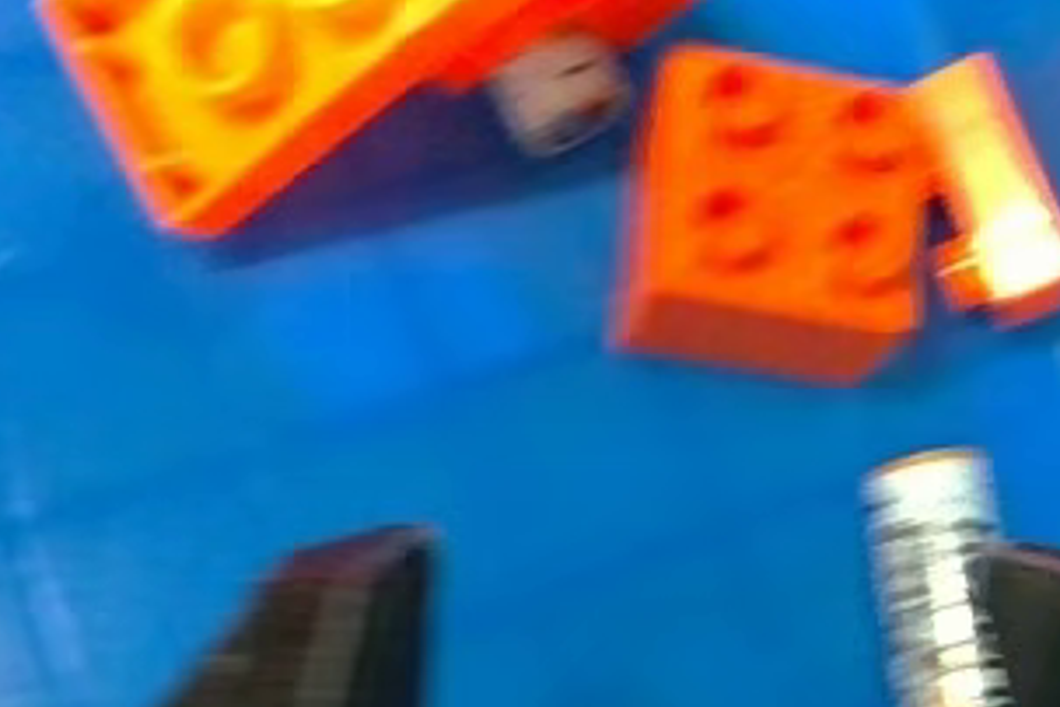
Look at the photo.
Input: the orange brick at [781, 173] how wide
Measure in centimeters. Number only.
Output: 3.4
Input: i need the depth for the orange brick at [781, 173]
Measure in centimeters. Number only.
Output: 15.7
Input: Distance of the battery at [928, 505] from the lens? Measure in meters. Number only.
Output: 0.158
